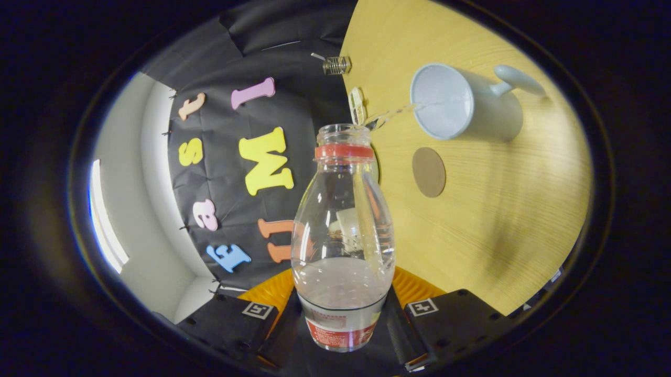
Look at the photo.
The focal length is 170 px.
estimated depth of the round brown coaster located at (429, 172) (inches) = 10
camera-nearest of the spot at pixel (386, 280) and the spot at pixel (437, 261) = spot at pixel (386, 280)
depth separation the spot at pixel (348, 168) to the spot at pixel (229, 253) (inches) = 35
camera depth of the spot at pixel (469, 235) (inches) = 7
